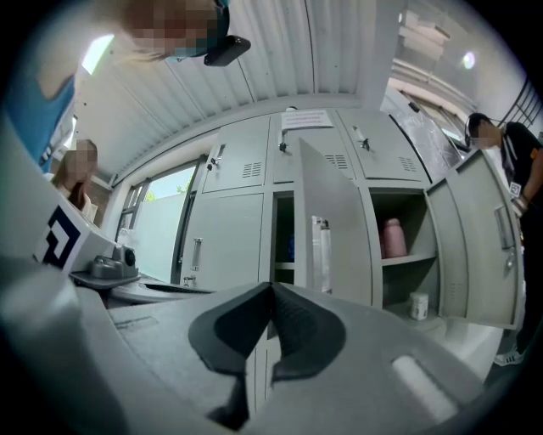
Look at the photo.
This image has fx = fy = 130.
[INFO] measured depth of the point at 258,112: 1265 mm
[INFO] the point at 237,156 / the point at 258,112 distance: 1250 mm
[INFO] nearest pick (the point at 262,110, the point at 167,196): the point at 262,110
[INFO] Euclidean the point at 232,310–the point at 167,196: 2494 mm
